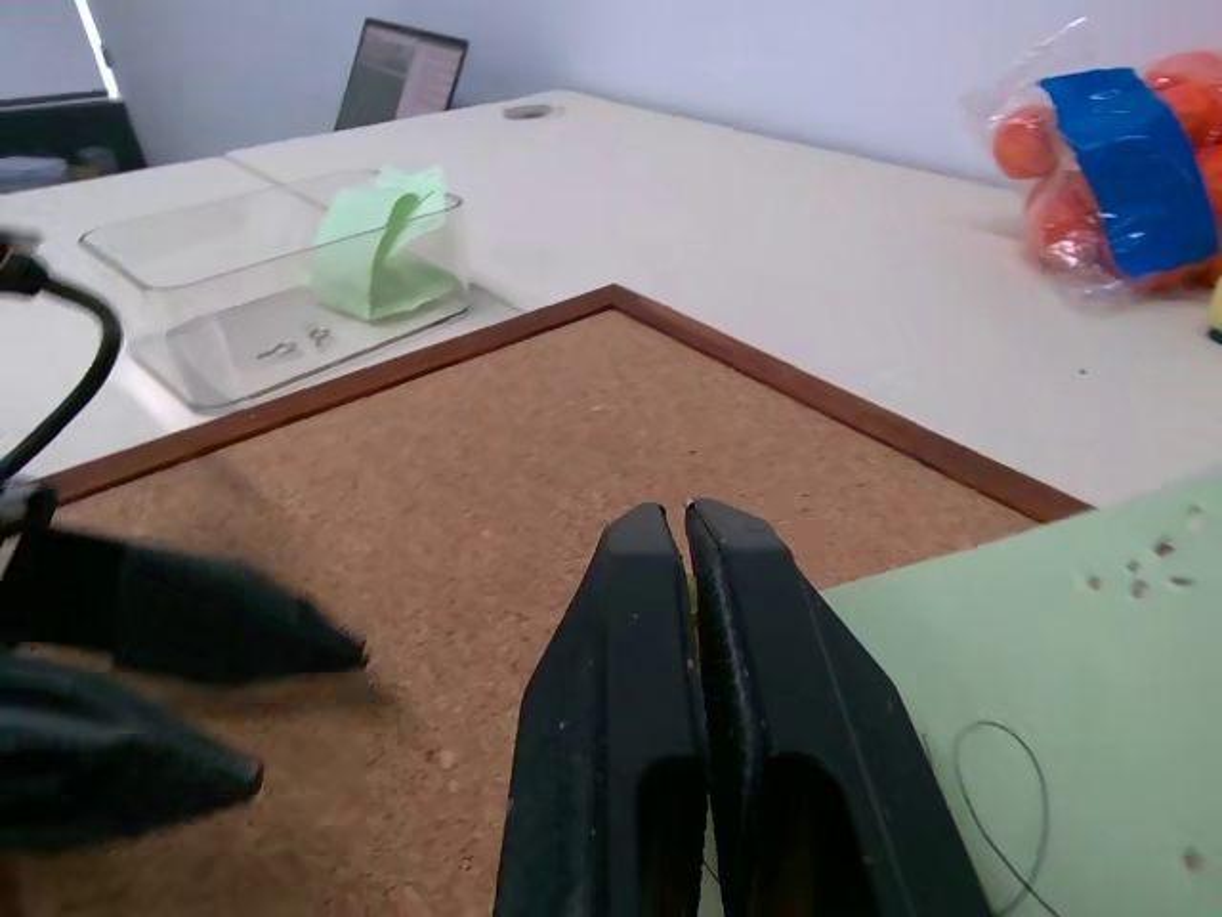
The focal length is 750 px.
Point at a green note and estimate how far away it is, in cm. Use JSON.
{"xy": [371, 277], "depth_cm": 36.5}
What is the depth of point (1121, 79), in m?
0.372
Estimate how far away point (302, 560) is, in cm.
21.7
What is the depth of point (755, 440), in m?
0.264
